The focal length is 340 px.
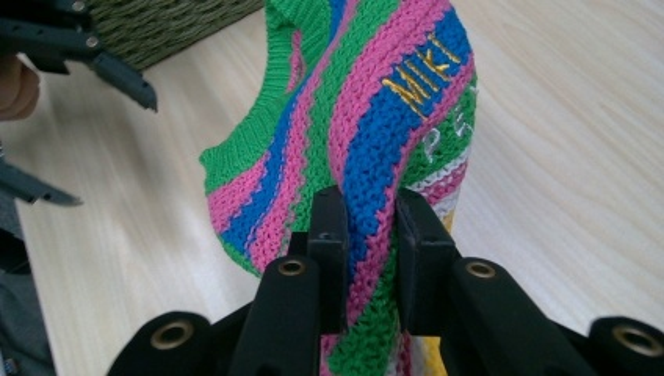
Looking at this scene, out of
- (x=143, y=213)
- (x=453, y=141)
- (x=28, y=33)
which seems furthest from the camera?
(x=143, y=213)

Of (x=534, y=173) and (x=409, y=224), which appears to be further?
(x=534, y=173)

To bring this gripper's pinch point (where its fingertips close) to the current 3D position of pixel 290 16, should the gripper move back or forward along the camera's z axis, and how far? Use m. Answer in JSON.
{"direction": "forward", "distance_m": 0.045}

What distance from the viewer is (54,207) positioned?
274mm

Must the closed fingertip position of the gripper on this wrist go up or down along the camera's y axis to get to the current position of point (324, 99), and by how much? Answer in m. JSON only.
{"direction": "up", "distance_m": 0.034}

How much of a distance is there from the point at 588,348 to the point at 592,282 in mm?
197

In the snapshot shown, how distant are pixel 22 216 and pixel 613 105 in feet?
1.52

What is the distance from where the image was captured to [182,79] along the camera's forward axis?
30.5cm

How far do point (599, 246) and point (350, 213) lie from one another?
21.0 cm

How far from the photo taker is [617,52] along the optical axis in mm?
262

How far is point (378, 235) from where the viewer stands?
0.09 m

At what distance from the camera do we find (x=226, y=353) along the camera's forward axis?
0.06m

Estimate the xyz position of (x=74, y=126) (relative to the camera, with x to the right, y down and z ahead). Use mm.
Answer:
(-230, -55, 302)

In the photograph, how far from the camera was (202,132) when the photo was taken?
282 millimetres

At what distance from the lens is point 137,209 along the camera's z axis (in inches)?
10.40

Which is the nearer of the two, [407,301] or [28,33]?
[407,301]

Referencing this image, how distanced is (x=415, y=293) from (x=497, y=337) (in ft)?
0.08

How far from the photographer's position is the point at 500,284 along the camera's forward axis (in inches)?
2.46

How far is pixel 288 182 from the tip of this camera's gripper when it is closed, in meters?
0.03

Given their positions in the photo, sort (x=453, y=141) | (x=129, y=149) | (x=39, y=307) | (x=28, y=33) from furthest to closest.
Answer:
(x=39, y=307) → (x=129, y=149) → (x=28, y=33) → (x=453, y=141)

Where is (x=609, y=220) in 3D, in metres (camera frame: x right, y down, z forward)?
(0.181, 0.021, 0.219)

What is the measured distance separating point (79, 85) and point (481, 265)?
38.4cm

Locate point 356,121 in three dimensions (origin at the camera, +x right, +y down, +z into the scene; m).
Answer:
(0.007, -0.018, 0.094)

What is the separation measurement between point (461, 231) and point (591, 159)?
106 mm

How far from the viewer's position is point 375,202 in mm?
88

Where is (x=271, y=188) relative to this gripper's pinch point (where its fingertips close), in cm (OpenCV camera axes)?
(-3.0, -0.6, 0.9)

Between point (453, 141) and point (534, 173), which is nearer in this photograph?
point (453, 141)
